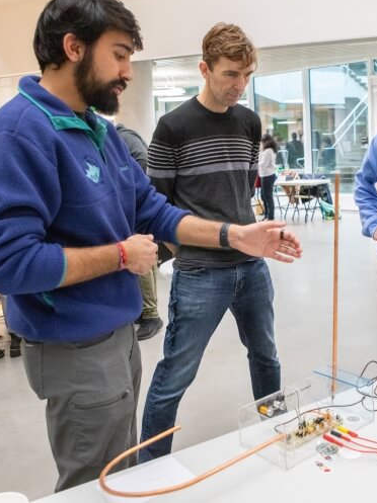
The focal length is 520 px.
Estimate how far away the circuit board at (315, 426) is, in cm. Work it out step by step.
Edges: (283, 441), (339, 416)
Physical span ≈ 13.5 cm
Apparent span = √((339 − 283)² + (441 − 416)²) = 61 px
Distance = focal length × physical span ÷ apparent span = 520 × 13.5 ÷ 61 = 115.1 cm
